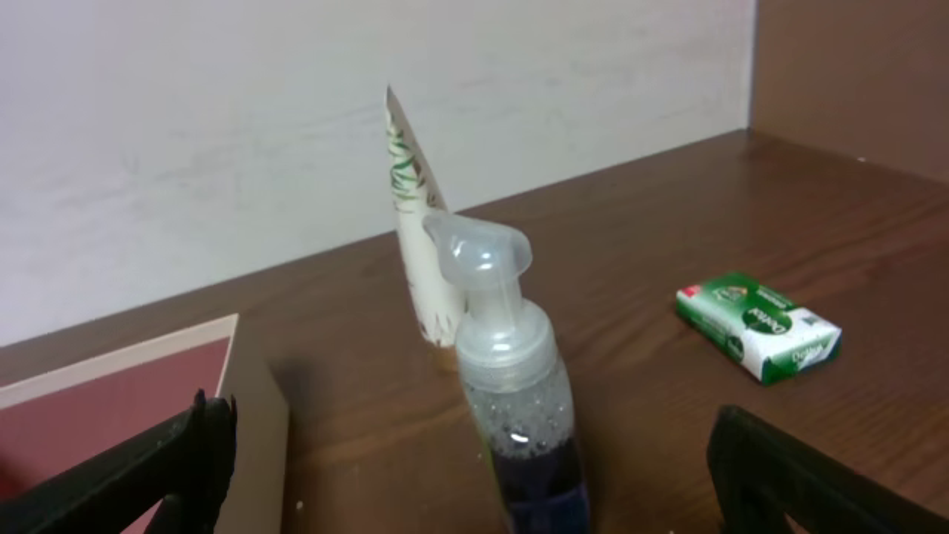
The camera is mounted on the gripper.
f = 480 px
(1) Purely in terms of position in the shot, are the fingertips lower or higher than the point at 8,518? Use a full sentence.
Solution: In the shot, the fingertips appear higher than the point at 8,518.
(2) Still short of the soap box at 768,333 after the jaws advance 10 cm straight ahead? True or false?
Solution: true
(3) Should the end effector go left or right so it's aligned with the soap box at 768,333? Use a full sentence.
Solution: To line up with the soap box at 768,333, the gripper must shift right.
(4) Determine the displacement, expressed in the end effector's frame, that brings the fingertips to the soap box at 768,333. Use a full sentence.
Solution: Measured from the fingertips in gripper coordinates, the soap box at 768,333 lies 18.6 cm to the right, 9.2 cm down and 18.5 cm forward.
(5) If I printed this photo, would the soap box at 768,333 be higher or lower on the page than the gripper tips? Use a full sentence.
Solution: The soap box at 768,333 is higher in the photo.
